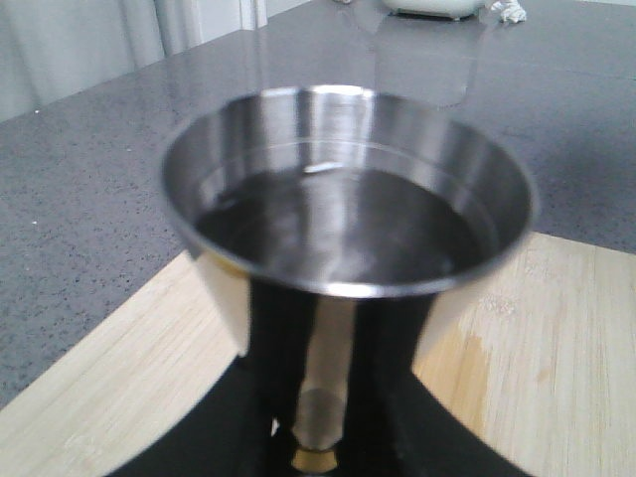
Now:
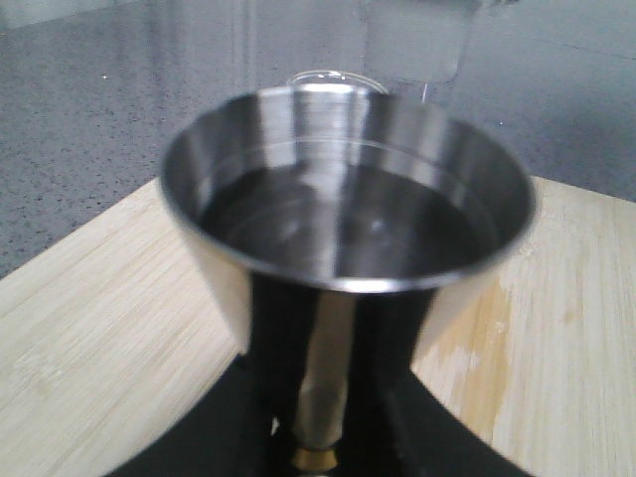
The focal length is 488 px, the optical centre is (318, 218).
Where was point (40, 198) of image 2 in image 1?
[77, 279]
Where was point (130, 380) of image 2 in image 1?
hidden
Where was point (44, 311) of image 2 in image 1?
[85, 395]
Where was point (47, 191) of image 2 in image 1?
[83, 272]
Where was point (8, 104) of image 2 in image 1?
[46, 186]
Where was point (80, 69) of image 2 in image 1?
[108, 143]
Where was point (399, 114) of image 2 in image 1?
moved
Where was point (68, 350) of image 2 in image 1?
[106, 431]
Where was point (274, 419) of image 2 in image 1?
on the gripper
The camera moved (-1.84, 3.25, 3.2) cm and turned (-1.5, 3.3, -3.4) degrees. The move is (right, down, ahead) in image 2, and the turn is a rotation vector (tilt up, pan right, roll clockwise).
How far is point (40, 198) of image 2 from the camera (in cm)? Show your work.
Same point in image 1: (77, 279)
Lens distortion: small
With the camera's turn undone = (77, 279) rotated by (1.5, -3.3, 3.4) degrees = (39, 252)
Parallax in y = 252 - 198 = 54 px
Pixels from centre = 252 - 218 = 34 px
Depth = (focal length × move down - pixels from centre × move ahead) / parallax = (488 × 3.25 - 34 × 3.2) / 54 = (1586 - 108.8) / 54 = 1477.2 / 54 = 27.4 cm
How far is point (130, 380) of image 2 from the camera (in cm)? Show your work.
Same point in image 1: hidden, so can't triangulate
Estimated depth ≈ 16.7 cm
